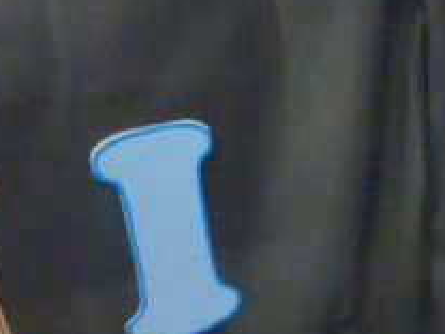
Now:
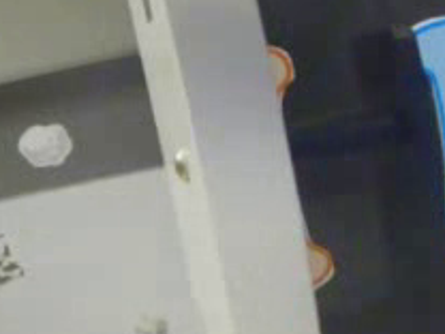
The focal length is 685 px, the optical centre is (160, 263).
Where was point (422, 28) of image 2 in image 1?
[108, 144]
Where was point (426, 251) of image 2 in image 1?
out of view
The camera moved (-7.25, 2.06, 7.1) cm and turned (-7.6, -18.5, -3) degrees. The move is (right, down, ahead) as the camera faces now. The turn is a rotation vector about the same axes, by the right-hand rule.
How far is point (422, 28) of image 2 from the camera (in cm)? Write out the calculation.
In image 1: (108, 144)
Lens distortion: too large to triangulate
Estimated depth ≈ 59.1 cm
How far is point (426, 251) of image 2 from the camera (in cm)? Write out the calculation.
In image 1: out of view, so can't triangulate
Estimated depth ≈ 66.8 cm
